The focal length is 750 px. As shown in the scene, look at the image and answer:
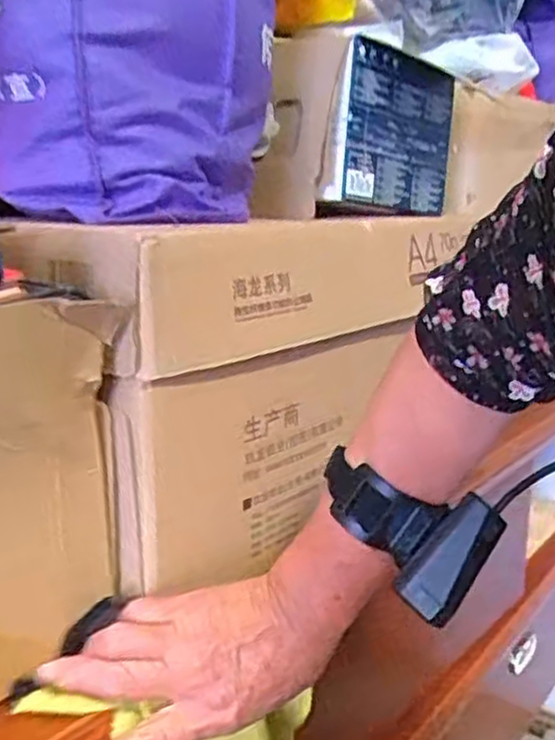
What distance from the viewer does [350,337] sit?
0.582 metres

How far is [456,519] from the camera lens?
0.408 metres

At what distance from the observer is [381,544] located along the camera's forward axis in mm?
421

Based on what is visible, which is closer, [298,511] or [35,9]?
[35,9]

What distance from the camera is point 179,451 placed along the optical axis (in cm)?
48.1

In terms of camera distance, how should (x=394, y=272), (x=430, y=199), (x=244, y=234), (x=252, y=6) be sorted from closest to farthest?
(x=244, y=234)
(x=252, y=6)
(x=394, y=272)
(x=430, y=199)

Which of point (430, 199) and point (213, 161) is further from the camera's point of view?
point (430, 199)

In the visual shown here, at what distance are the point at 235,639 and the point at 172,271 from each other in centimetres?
21.3

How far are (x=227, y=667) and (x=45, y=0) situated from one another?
0.410 meters

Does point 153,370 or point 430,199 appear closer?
point 153,370

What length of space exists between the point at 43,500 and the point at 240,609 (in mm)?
127

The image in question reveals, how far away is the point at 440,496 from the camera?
42.2 centimetres

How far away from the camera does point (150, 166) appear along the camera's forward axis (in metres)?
0.492

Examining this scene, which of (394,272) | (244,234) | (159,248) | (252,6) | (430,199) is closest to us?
(159,248)

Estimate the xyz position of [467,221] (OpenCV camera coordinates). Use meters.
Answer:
(0.205, -0.160, 0.784)

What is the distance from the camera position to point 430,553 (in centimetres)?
40.8

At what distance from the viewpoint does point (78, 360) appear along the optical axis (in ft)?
1.404

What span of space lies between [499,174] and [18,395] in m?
0.580

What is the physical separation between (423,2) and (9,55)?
44.1cm

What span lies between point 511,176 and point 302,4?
288mm

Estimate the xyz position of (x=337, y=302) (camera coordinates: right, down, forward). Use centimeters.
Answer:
(4.6, -5.1, 56.1)

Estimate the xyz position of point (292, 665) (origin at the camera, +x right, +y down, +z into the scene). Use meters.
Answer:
(0.010, 0.167, 0.437)

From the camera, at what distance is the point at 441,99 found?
0.693 m
